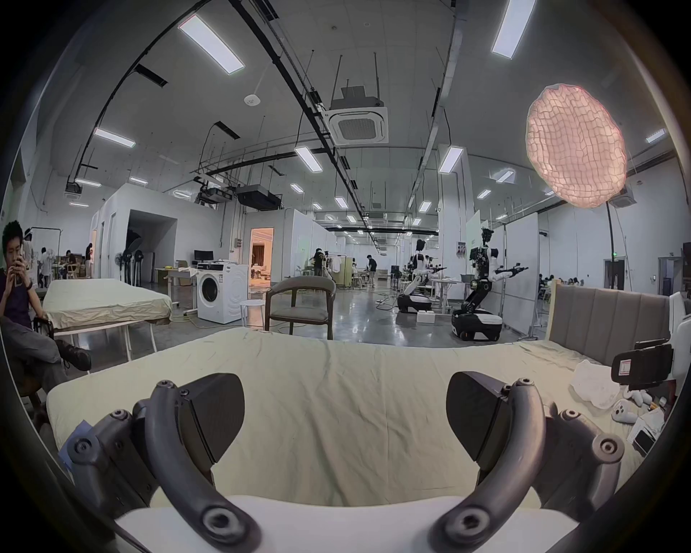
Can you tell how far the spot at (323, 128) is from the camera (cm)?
about 381.3 cm
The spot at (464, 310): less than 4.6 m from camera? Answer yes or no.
yes
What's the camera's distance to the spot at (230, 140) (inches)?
about 207.7 in
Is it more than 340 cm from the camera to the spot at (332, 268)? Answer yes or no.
yes
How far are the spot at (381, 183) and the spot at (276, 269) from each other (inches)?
about 214.4 in
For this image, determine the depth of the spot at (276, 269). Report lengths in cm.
about 741.1 cm
